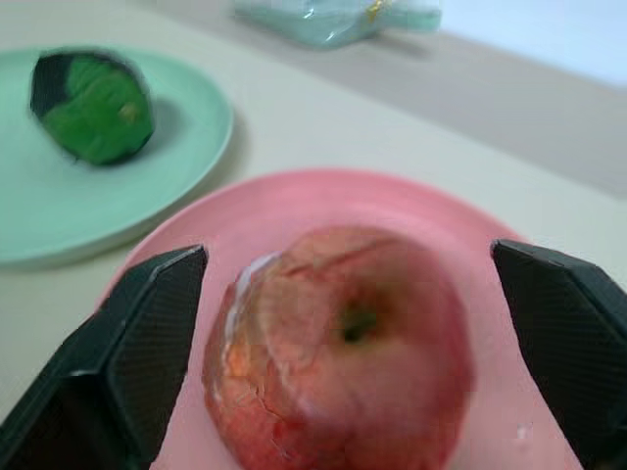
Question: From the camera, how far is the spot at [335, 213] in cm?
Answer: 20.2

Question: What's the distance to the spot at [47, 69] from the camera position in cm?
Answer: 18.9

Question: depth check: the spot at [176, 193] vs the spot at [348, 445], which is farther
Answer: spot at [176, 193]

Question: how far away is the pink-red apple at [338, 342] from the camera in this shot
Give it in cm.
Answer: 10.2

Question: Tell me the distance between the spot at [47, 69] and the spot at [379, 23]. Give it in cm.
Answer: 30.7

